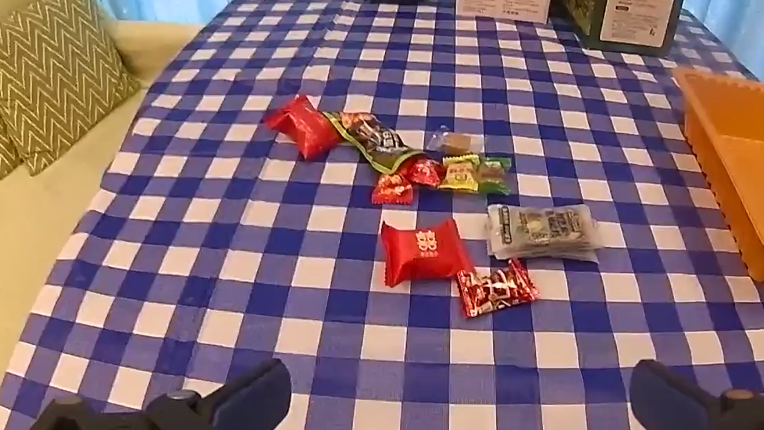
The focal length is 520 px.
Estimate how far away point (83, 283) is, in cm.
32.7
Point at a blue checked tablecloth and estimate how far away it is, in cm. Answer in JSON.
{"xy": [407, 355], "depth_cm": 32.3}
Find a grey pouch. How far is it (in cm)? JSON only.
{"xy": [543, 233], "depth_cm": 37.8}
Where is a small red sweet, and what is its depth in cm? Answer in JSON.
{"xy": [497, 289], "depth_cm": 34.8}
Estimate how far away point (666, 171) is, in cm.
47.9
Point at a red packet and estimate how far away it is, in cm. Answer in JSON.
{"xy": [424, 252], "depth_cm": 35.1}
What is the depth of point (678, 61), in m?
0.656
